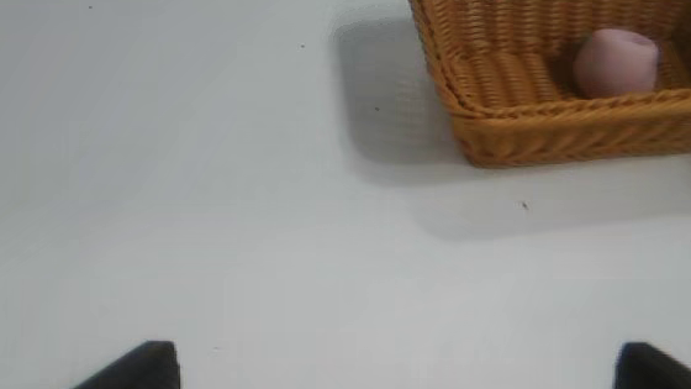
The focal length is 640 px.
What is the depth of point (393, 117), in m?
0.467
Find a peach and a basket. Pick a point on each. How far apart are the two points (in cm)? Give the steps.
Peach: at (616, 62), depth ~ 44.3 cm
Basket: at (492, 87), depth ~ 48.3 cm
Offset across the image ~ 8.0 cm
Depth offset = 48.3 - 44.3 = 4.0 cm
Straight-line distance = sqrt(offset across the image**2 + depth offset**2) = sqrt(8.0**2 + 4.0**2) = 8.9 cm
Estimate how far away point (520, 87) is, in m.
0.483
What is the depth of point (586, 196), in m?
0.426
